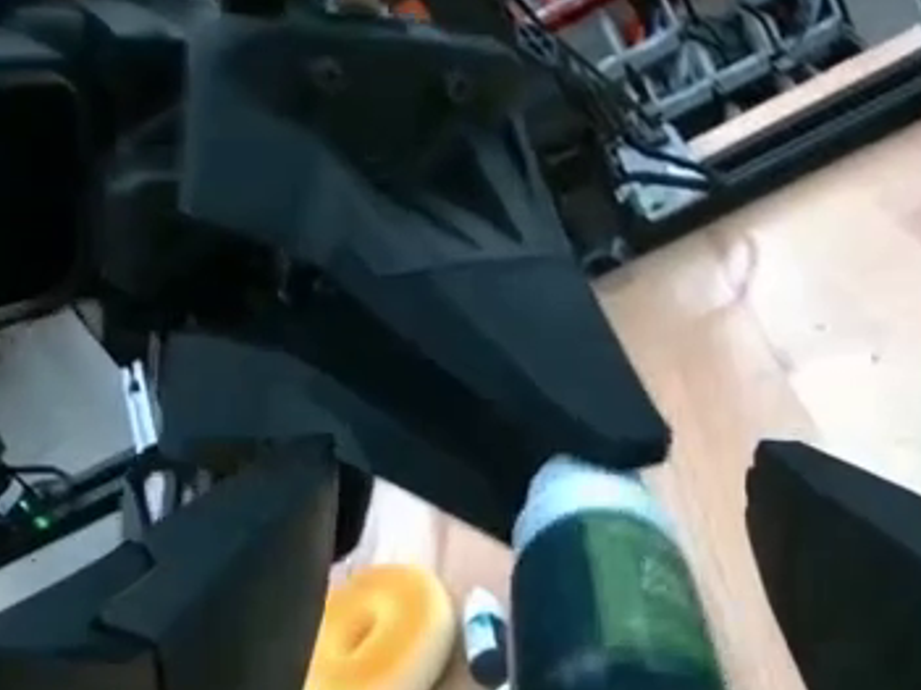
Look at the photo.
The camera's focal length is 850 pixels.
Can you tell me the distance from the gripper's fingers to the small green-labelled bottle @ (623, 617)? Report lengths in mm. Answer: Approximately 35 millimetres.
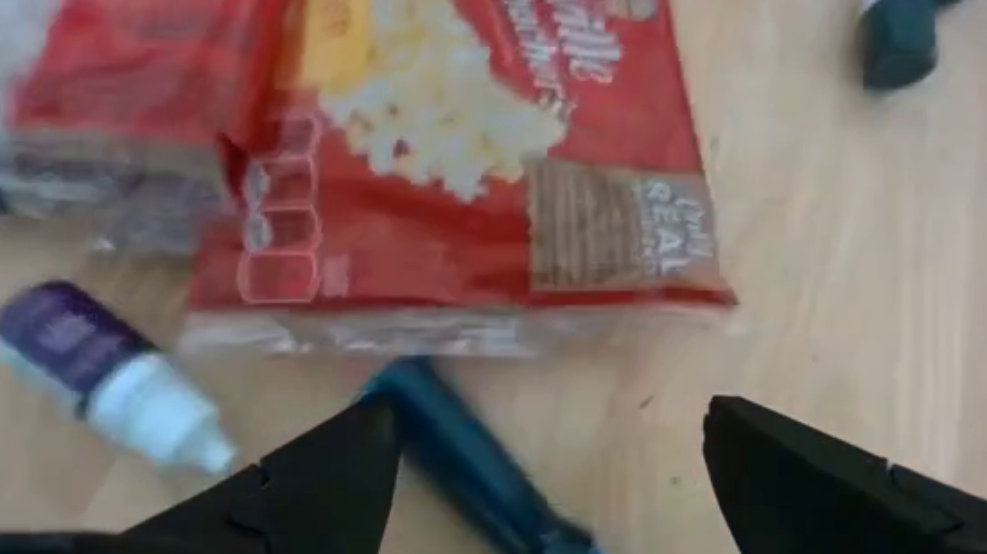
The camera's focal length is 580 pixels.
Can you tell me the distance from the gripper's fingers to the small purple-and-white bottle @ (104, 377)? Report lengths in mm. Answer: Approximately 82 millimetres.
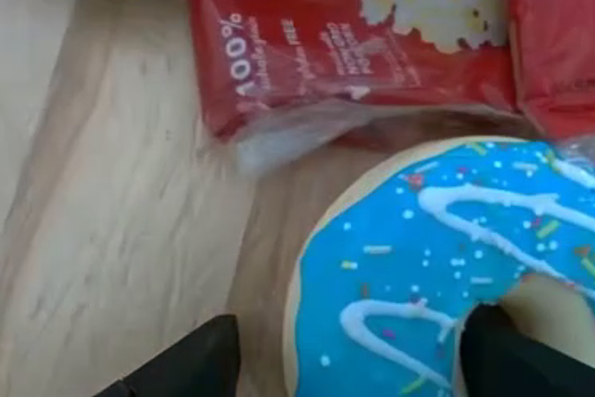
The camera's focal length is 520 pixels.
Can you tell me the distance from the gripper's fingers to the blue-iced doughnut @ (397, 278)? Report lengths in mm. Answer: Approximately 30 millimetres.
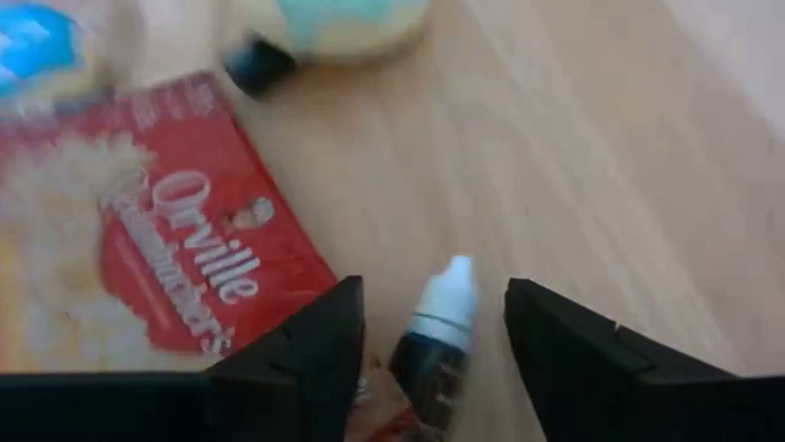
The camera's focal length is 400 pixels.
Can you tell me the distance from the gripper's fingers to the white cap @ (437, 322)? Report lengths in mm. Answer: Approximately 9 millimetres.
